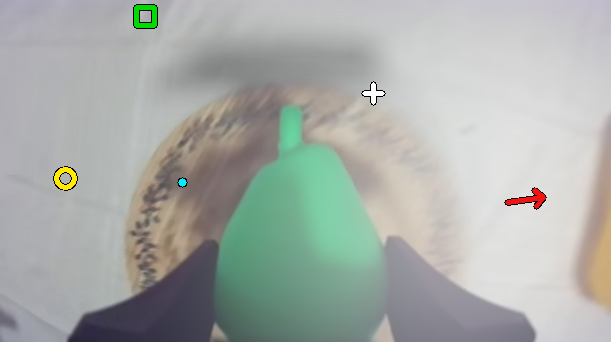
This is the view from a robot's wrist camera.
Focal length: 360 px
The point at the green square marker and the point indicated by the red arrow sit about 42 cm from each other.
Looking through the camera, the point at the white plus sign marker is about 29 cm away.
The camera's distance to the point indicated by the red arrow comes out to 29 cm.
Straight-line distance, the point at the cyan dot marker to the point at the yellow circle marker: 14 cm.
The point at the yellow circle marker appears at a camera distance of 30 cm.
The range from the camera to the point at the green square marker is 28 cm.
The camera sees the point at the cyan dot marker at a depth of 29 cm.
